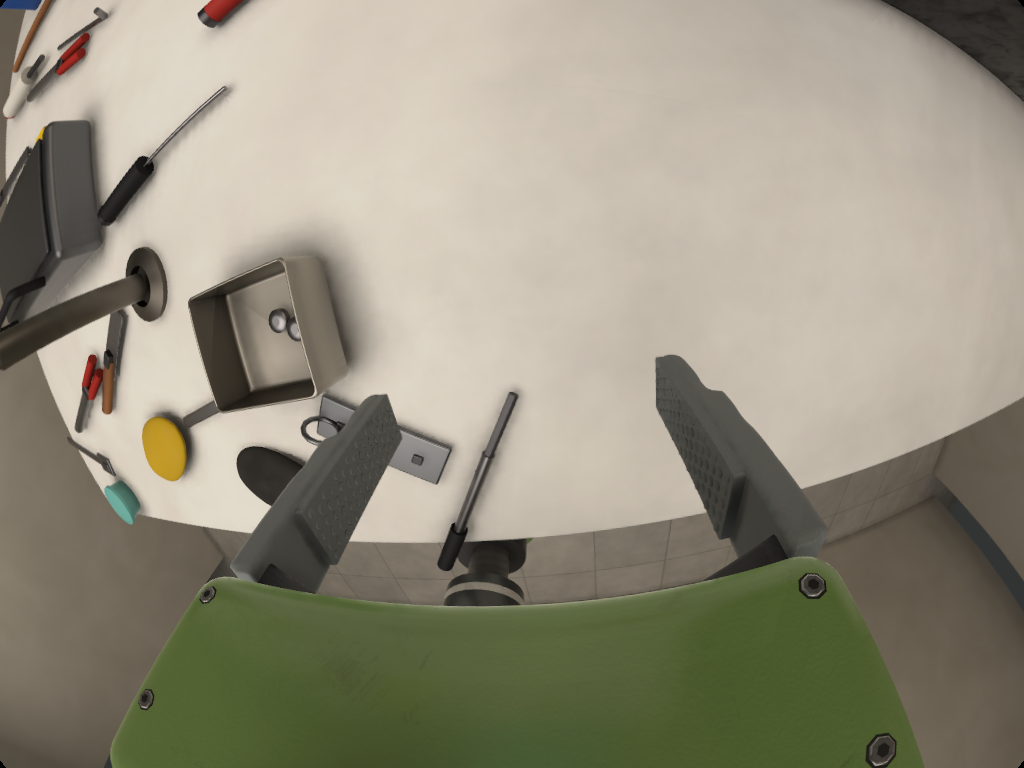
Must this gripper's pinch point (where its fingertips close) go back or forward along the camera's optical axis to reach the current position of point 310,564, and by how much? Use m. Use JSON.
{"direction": "back", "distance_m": 0.058}

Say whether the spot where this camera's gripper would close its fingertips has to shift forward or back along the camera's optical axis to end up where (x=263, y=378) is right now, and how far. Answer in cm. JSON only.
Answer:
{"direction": "forward", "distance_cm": 20.5}

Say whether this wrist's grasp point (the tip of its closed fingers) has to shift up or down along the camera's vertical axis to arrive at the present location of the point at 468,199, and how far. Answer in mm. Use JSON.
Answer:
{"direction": "up", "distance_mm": 157}

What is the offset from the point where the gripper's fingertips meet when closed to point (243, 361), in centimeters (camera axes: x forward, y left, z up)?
(20.0, 29.6, 3.1)

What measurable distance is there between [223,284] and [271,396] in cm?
11.6

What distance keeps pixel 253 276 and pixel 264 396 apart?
0.388 feet

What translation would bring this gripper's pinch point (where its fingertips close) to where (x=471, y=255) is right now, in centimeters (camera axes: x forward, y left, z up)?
(16.0, 3.7, 11.4)

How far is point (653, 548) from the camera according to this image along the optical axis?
1.452 metres

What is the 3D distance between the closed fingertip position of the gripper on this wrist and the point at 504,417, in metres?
0.214

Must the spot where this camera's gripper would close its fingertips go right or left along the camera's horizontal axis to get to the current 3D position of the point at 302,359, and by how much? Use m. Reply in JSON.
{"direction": "left", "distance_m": 0.210}

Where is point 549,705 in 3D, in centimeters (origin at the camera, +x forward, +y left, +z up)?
(3.0, -0.4, -3.4)

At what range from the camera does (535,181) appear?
0.908 feet

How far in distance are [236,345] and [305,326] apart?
144mm

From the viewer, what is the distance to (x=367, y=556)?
5.214 feet

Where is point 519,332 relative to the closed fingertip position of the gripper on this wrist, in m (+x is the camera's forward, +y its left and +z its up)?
(0.187, -0.003, 0.052)

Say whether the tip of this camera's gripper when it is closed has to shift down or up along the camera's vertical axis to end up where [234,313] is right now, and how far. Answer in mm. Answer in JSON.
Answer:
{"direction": "up", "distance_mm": 82}

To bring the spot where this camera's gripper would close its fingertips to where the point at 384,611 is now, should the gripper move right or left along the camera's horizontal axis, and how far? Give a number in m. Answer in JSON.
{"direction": "left", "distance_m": 0.021}

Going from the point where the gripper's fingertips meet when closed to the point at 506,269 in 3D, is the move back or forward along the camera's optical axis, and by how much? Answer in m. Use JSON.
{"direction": "forward", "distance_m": 0.164}

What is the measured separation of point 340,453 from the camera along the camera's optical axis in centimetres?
11.1

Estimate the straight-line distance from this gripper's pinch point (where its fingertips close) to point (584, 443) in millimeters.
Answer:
250
